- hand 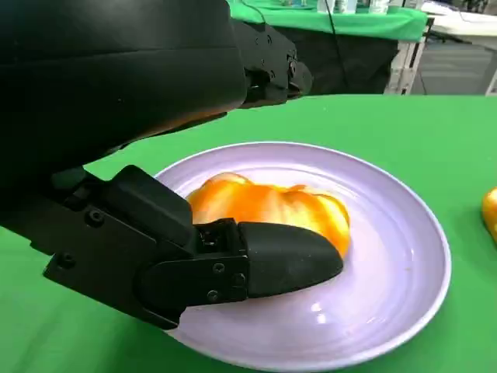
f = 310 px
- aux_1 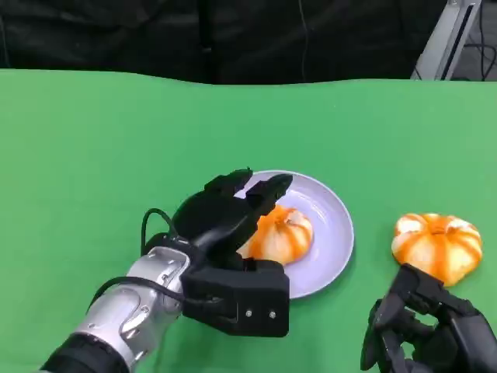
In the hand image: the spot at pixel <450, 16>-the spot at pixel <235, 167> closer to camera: the spot at pixel <235, 167>
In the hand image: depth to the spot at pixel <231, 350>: 125 millimetres
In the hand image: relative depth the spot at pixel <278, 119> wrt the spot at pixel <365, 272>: 211 millimetres
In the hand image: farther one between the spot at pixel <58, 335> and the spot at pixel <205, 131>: the spot at pixel <205, 131>
